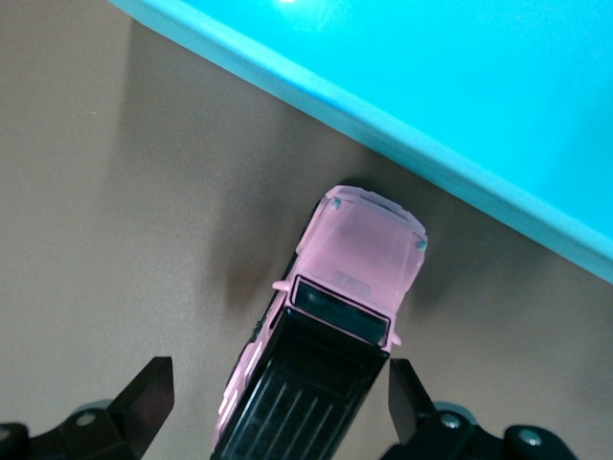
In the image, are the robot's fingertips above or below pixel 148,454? above
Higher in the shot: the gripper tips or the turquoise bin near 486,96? the turquoise bin near 486,96
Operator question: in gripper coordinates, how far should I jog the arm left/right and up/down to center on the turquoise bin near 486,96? right by 89 mm, up by 118 mm
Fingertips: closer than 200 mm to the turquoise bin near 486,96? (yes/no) yes
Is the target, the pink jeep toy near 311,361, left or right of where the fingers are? right
